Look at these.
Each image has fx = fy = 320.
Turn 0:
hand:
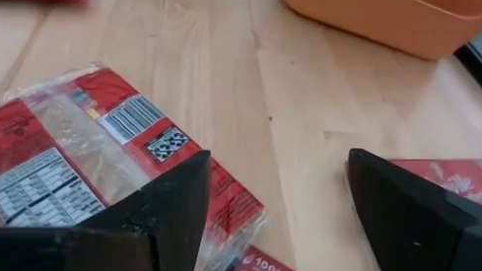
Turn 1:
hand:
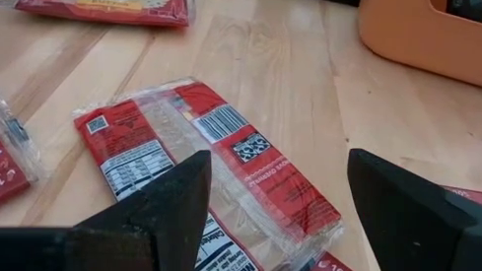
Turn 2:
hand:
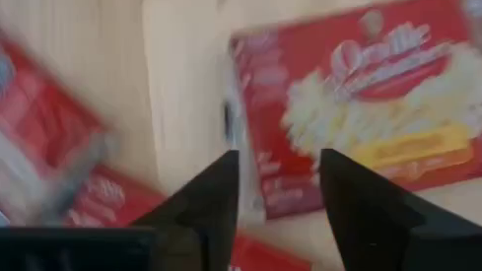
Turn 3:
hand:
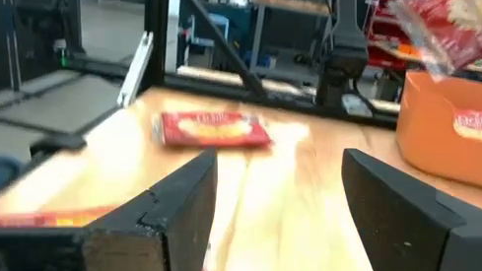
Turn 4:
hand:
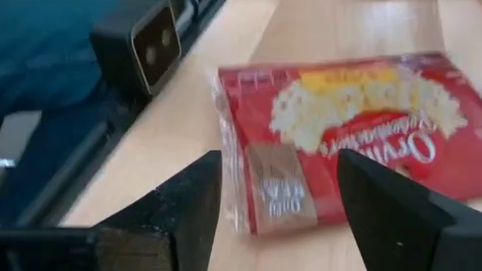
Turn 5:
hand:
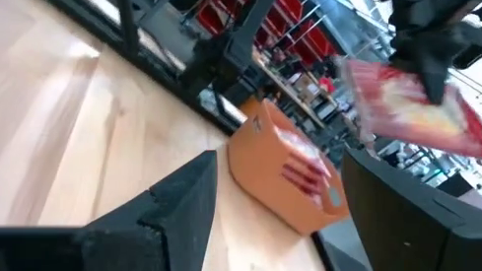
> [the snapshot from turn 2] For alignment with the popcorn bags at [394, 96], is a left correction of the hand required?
No.
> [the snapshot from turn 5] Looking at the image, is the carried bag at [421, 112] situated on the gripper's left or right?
Right.
